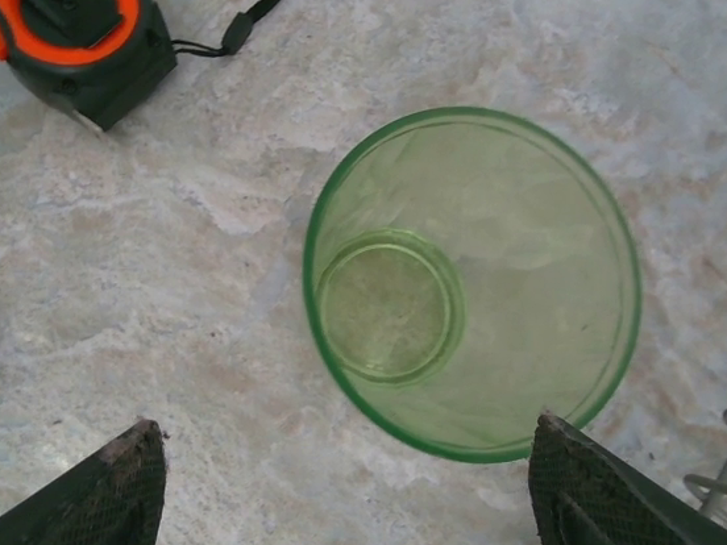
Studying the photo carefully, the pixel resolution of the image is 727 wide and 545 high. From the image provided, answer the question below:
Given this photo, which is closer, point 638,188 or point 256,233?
point 256,233

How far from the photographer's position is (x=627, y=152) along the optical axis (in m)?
0.245

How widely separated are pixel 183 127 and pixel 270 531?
157 millimetres

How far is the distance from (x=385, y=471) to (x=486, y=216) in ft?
0.357

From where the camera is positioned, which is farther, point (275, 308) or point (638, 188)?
point (638, 188)

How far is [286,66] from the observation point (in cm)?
21.5

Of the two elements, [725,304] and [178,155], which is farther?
[725,304]

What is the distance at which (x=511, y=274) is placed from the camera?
21.9 centimetres

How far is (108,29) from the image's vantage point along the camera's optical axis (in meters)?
0.166

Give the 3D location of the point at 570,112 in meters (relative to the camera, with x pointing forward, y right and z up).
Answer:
(0.242, 0.096, 0.074)

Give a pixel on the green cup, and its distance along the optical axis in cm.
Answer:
(474, 281), 21.7 cm

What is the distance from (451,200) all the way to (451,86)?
5.8 cm

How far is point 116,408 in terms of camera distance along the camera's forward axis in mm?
181

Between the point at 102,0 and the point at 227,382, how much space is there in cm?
13.9

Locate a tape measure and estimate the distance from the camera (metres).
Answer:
(78,33), 0.165 metres

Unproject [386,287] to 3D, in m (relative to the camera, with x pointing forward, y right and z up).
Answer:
(0.209, 0.009, -0.006)

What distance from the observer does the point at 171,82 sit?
0.668 feet

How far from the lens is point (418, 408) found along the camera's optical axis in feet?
0.647

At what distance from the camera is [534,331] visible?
21.5 centimetres
